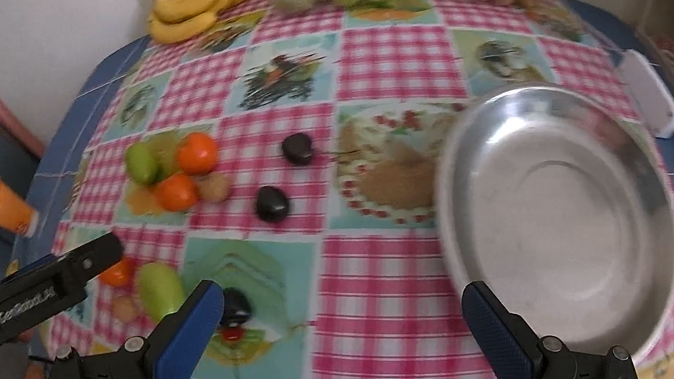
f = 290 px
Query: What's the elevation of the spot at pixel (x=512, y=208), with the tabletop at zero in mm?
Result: It's 0 mm up.
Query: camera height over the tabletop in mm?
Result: The camera is at 185 mm.
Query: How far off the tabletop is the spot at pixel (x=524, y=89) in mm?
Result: Its height is 31 mm.
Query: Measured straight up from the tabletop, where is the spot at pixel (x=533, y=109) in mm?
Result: Its height is 16 mm.
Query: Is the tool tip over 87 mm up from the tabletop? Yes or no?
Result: no
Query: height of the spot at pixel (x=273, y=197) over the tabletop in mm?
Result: It's 17 mm up.
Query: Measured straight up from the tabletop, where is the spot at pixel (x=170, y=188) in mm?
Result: Its height is 29 mm.
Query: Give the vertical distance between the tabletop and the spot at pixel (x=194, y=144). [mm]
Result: It's 30 mm up.
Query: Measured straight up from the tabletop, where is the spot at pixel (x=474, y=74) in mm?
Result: It's 0 mm up.
